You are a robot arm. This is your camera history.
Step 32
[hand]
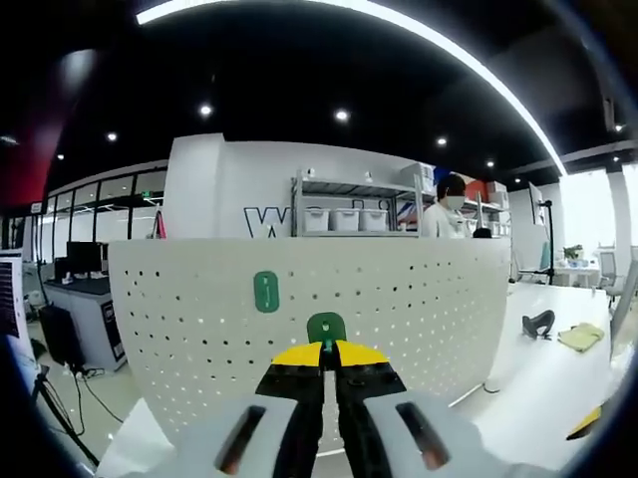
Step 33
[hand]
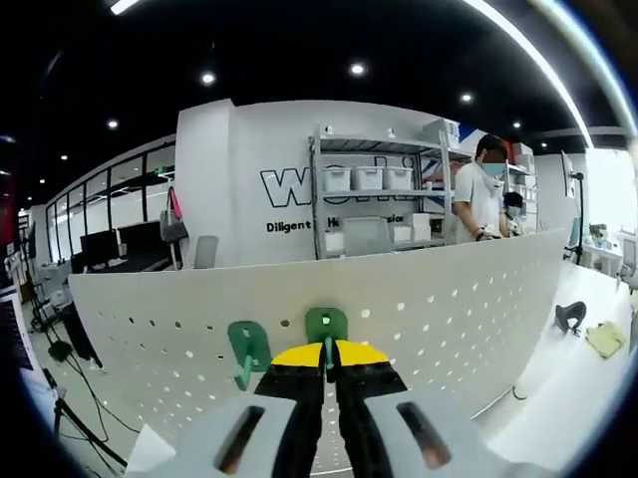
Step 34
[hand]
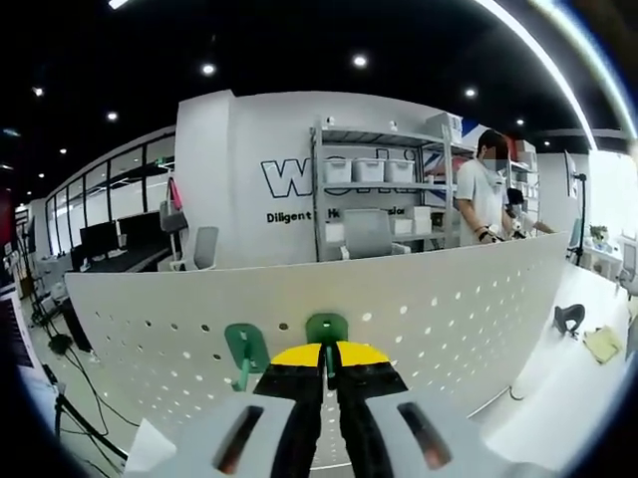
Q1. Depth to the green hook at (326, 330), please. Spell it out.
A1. Twelve centimetres

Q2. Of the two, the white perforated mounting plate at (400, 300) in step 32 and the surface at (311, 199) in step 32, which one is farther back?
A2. The surface at (311, 199) in step 32

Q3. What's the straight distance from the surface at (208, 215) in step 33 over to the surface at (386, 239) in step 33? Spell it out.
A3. One hundred ninety-five centimetres

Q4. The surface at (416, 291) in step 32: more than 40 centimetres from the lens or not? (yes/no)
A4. No

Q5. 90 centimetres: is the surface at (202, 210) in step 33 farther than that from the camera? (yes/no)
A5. Yes

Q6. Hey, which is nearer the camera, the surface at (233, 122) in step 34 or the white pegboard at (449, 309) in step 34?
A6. The white pegboard at (449, 309) in step 34

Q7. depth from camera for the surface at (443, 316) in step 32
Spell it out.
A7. Twenty-seven centimetres

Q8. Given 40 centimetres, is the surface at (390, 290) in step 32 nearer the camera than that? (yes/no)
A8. Yes

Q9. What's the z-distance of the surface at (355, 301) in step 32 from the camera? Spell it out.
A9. Twenty-four centimetres

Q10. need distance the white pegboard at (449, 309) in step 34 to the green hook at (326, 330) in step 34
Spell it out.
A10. Ten centimetres

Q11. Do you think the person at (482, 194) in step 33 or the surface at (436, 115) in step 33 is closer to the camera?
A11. The person at (482, 194) in step 33

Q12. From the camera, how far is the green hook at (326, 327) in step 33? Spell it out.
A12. Twelve centimetres

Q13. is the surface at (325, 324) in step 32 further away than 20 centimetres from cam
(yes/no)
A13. No

